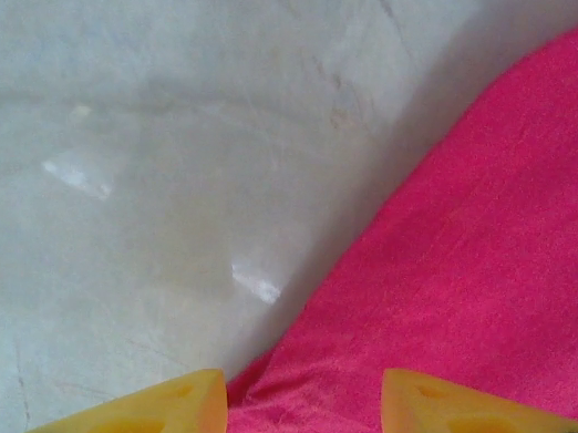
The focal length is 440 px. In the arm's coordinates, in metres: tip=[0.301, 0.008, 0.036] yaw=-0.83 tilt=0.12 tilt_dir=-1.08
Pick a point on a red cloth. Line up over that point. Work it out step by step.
Red cloth: at (504, 276)
Where the gripper would land: (294, 332)
Offset right in the image ≈ 0.051 m
Offset up in the image ≈ 0.014 m
Image right, in the arm's axes = (cos(yaw), sin(yaw)) = (cos(-0.83), sin(-0.83)) = (0.675, -0.738)
Image up, in the arm's axes = (-sin(yaw), cos(yaw)) = (0.738, 0.675)
Move = offset right · image right + offset up · image up = 0.051 · (0.675, -0.738) + 0.014 · (0.738, 0.675) = (0.045, -0.028) m
Goal = tip + move = (0.301, 0.008) + (0.045, -0.028) = (0.346, -0.020) m
Length of the move = √(0.045² + (-0.028)²) = 0.053 m
Lined up already (within 0.02 m)? 0.053 ≥ 0.02, so no
